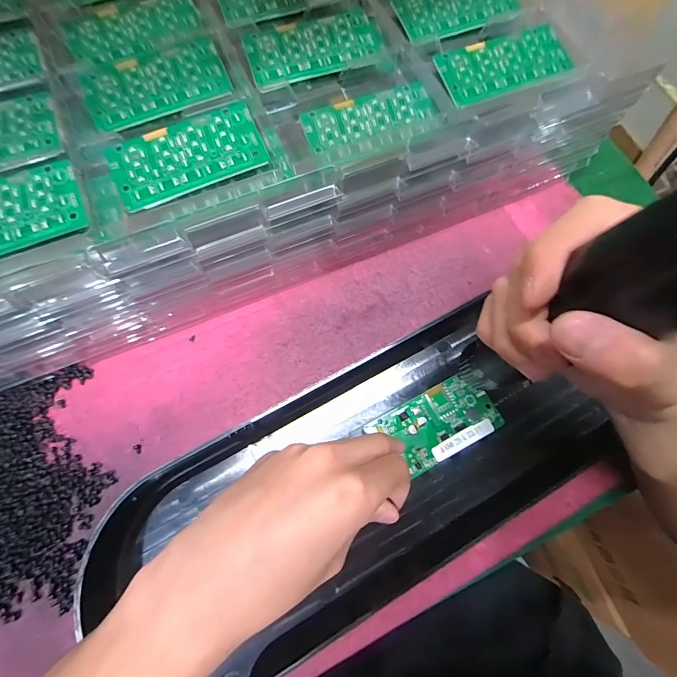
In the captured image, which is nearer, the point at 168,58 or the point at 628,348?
the point at 628,348

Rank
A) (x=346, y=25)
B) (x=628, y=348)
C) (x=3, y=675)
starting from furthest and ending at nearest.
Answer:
(x=346, y=25), (x=3, y=675), (x=628, y=348)

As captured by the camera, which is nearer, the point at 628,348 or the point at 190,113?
the point at 628,348

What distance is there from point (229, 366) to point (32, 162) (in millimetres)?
178

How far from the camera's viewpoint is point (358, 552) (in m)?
0.27

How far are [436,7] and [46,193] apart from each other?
12.29 inches

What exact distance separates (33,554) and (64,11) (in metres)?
0.39

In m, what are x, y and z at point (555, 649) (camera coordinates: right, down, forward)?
(0.201, 0.288, 0.358)

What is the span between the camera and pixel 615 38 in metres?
1.24

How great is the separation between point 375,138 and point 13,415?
32.8 cm

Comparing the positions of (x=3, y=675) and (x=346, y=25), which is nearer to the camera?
(x=3, y=675)

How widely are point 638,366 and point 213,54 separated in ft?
1.04

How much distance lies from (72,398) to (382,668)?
36.8 centimetres

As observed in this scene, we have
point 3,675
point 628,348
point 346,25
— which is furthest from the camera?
point 346,25

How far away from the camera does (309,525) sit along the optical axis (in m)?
0.17

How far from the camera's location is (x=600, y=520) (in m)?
0.66

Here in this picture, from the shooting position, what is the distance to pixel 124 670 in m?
0.16

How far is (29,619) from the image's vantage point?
245 millimetres

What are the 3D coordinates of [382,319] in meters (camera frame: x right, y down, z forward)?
(0.037, -0.016, 0.318)

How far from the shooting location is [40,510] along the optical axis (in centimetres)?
26.1

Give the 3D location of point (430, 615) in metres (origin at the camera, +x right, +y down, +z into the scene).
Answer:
(0.092, 0.279, 0.389)

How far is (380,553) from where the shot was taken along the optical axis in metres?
0.27

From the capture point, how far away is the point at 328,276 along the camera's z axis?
12.89 inches
